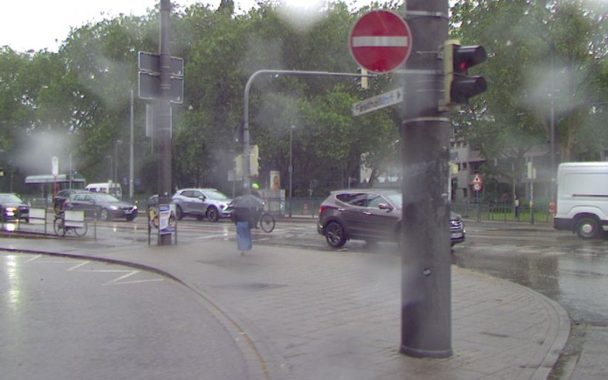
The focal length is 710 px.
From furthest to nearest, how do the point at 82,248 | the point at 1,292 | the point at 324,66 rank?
the point at 82,248 → the point at 1,292 → the point at 324,66

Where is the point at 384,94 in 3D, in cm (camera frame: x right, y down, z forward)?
(79, -92, 724)

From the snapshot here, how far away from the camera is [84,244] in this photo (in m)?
22.1

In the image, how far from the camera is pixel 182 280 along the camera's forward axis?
13.3 metres

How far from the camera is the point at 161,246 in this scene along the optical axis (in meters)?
21.0

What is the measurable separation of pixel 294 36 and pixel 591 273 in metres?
20.0

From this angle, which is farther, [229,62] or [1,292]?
[229,62]

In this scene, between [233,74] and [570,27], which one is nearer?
[570,27]

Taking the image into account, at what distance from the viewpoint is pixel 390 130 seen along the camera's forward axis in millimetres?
67246

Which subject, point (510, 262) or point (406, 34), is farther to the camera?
point (510, 262)

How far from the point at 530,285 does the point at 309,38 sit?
679 centimetres

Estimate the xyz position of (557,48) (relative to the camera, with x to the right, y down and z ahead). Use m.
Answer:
(16.89, -9.17, 49.82)

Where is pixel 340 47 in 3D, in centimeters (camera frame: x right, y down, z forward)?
(33, -130, 678)

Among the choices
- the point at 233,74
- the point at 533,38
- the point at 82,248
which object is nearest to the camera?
the point at 82,248

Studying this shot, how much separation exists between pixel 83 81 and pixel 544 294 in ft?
236

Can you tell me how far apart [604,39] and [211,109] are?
34955 mm

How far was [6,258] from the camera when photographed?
1954cm

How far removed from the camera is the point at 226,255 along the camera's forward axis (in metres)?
17.8

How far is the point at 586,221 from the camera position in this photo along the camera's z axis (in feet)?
79.0

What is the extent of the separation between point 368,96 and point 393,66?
57cm

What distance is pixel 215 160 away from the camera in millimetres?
68995

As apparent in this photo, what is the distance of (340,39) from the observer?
22.4 ft

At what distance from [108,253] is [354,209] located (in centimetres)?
725
